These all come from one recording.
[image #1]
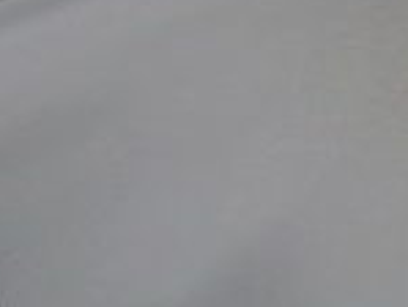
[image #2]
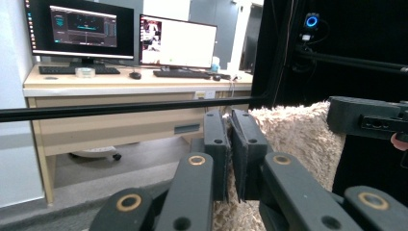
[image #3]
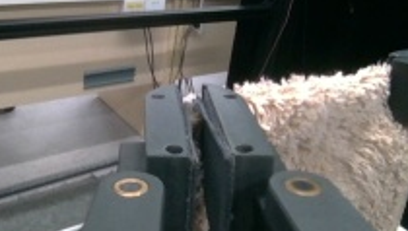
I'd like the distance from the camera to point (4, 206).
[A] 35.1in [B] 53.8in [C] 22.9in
B
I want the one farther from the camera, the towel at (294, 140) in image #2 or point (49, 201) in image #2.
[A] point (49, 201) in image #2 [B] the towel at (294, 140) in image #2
A
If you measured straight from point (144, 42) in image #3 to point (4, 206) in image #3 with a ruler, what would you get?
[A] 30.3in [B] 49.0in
A
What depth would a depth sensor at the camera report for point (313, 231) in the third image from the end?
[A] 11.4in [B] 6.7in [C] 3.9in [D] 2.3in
B
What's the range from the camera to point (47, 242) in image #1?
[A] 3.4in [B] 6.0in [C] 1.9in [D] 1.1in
B
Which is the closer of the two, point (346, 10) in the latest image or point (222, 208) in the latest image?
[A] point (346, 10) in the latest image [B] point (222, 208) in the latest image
B
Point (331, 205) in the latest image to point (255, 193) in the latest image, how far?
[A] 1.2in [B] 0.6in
B
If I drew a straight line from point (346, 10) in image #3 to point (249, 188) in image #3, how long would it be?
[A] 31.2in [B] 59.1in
B
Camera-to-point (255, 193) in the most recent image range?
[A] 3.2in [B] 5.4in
A
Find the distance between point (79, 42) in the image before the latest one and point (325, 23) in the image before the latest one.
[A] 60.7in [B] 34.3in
A
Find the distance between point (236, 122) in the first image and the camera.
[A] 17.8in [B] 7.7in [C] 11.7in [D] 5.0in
B
